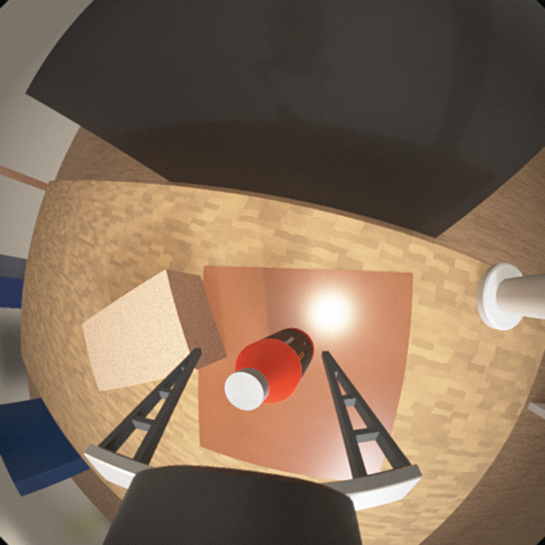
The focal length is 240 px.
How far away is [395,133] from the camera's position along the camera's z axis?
45.6 centimetres

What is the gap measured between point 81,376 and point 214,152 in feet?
3.110

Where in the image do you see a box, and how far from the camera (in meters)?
[152, 331], 0.274 meters

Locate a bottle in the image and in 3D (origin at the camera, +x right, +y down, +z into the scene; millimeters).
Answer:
[270,369], at (-2, 75, 172)

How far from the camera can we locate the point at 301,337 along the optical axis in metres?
0.262

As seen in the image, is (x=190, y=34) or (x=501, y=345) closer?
(x=501, y=345)

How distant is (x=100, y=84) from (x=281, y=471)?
1.113m

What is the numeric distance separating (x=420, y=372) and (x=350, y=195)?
82.2cm

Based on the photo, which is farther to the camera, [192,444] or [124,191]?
[124,191]

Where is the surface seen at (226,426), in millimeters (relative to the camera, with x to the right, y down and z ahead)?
(-73, 244, 313)

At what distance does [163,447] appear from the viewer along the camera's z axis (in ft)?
1.140

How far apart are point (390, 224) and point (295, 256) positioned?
0.944 meters

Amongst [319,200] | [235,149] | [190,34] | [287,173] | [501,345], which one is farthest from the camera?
[319,200]

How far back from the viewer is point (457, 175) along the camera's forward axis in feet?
1.570

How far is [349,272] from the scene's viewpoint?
289 millimetres

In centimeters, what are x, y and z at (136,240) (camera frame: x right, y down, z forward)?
(-27.0, -6.3, 41.3)

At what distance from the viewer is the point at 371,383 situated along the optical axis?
0.263 m

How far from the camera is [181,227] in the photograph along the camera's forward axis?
37.9 centimetres

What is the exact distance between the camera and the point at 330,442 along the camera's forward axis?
10.46 inches
